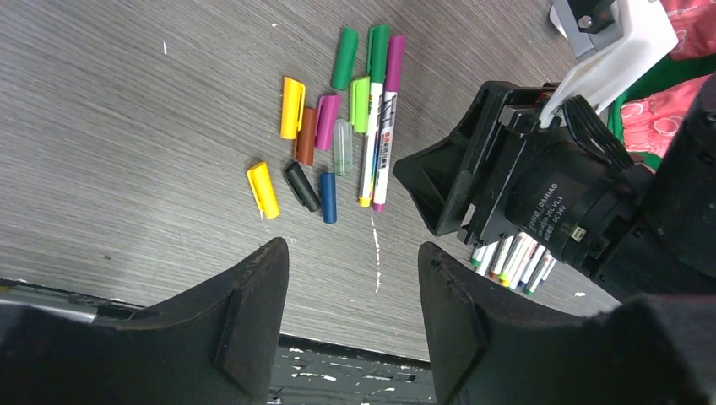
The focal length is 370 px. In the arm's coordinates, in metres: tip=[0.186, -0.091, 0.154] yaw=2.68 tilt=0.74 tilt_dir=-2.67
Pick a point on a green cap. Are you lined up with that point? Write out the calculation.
Green cap: pixel (379, 35)
Going straight down, the gripper lands at: (265, 181)
Offset right in the image ≈ 0.091 m
Offset up in the image ≈ 0.101 m
Image right, in the arm's axes = (cos(yaw), sin(yaw)) = (cos(2.68), sin(2.68)) = (-0.895, 0.445)
Image up, in the arm's axes = (-sin(yaw), cos(yaw)) = (-0.445, -0.895)
Move = offset right × image right + offset up × image up = 0.091 × (-0.895, 0.445) + 0.101 × (-0.445, -0.895) = (-0.126, -0.050) m
New position = tip + move = (0.186, -0.091) + (-0.126, -0.050) = (0.060, -0.141) m
Length of the move = √((-0.126)² + (-0.050)²) = 0.136 m
Lined up (within 0.02 m)? 0.136 ≥ 0.02, so no
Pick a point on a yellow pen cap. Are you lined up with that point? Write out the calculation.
Yellow pen cap: pixel (259, 177)
Going straight down, the gripper lands at: (265, 181)
Offset right in the image ≈ -0.004 m
Offset up in the image ≈ 0.004 m
Image right, in the arm's axes = (cos(yaw), sin(yaw)) = (cos(2.68), sin(2.68)) = (-0.895, 0.445)
Image up, in the arm's axes = (-sin(yaw), cos(yaw)) = (-0.445, -0.895)
Move = offset right × image right + offset up × image up = -0.004 × (-0.895, 0.445) + 0.004 × (-0.445, -0.895) = (0.002, -0.005) m
New position = tip + move = (0.186, -0.091) + (0.002, -0.005) = (0.188, -0.096) m
Length of the move = √(0.002² + (-0.005)²) = 0.005 m
Lined up (within 0.02 m)? 0.005 < 0.02, so yes
